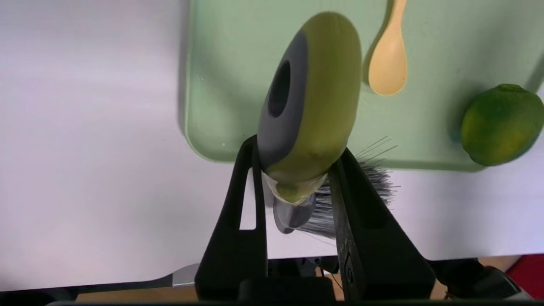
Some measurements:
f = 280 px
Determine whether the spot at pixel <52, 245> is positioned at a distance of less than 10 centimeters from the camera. Nope.
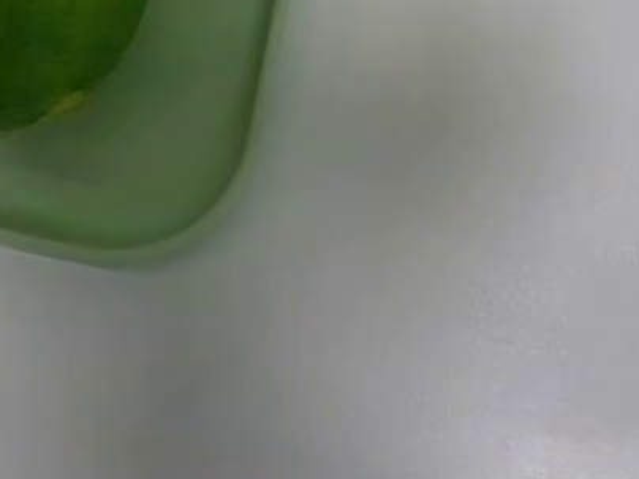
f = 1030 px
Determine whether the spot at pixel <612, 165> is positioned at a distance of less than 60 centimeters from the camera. Yep.
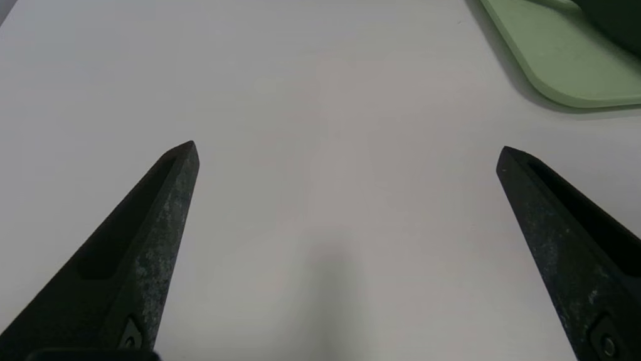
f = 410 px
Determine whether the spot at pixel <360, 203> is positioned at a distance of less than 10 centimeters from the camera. Nope.
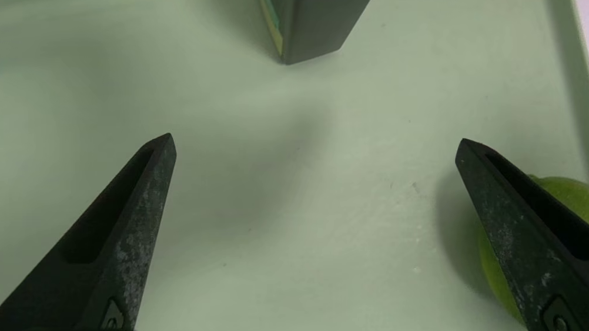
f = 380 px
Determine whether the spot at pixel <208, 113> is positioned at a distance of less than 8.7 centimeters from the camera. Nope.
